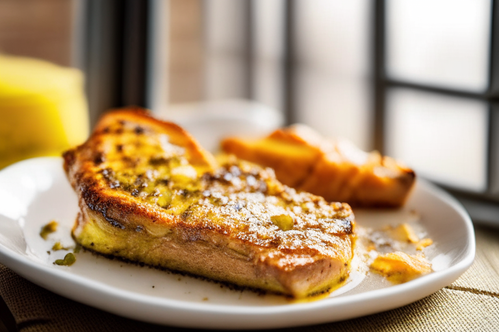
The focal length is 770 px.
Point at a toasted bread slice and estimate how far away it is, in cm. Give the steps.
Pixel: (202, 211)
Opposite edges: (63, 157), (348, 264)
Size in pixels = √((348 - 63)² + (264 - 157)²) = 304 px
Actual size ≈ 12.5 cm
Distance = focal length · actual size / size in pixels = 770 · 12.5 / 304 = 31.7 cm
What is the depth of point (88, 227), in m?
0.32
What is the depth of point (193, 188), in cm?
33.6
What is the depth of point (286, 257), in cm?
29.6
